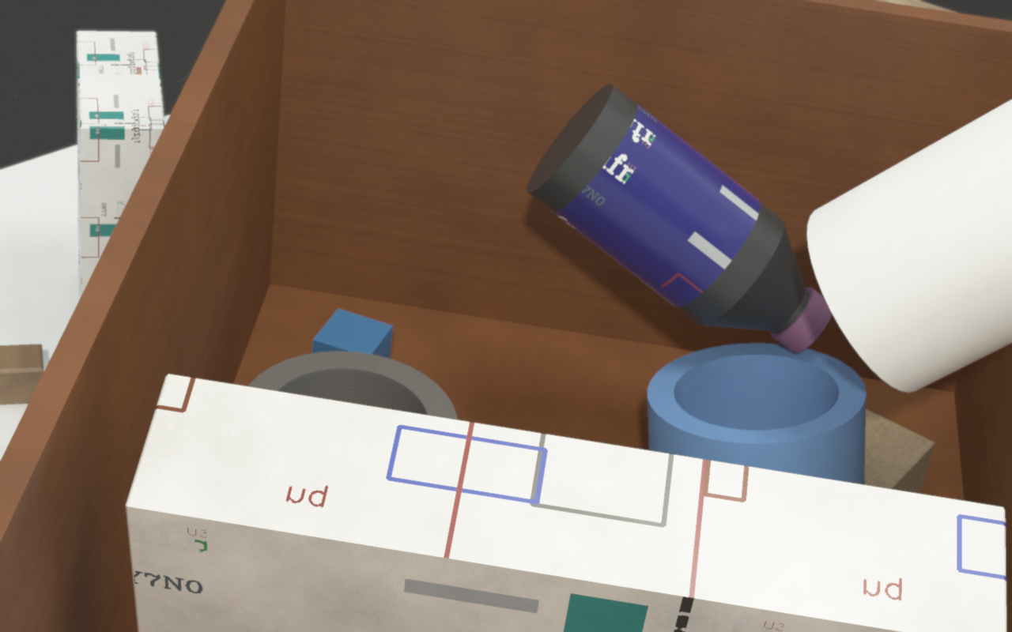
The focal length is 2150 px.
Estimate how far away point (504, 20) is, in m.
1.068
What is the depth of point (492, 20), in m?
1.069
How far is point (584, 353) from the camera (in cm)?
115.6
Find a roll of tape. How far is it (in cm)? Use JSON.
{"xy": [760, 404], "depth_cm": 104.0}
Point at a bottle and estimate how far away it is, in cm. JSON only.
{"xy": [677, 222], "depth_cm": 97.7}
